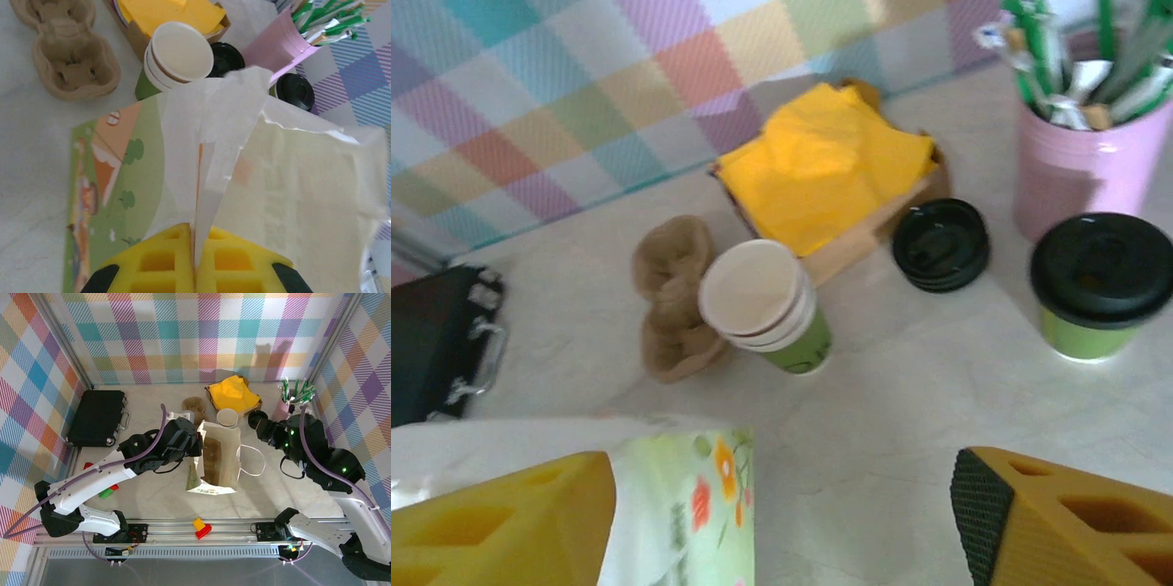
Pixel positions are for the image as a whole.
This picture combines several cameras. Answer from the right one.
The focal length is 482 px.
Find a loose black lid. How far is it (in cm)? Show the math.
Pixel: (940, 244)
Endpoints: (896, 261), (986, 232)
Apparent size = √((986 - 896)² + (261 - 232)²) = 95 px
Real size ≈ 8.6 cm
Distance from the camera = focal length × real size / apparent size = 482 × 8.6 / 95 = 43.6 cm
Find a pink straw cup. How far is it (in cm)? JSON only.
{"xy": [1086, 172], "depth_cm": 35.7}
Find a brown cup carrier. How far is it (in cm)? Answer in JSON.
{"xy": [674, 298], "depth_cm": 54.1}
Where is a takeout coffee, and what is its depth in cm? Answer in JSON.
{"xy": [1101, 288], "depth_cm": 30.9}
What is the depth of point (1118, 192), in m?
0.378
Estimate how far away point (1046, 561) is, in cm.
6.3
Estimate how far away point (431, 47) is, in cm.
57.4
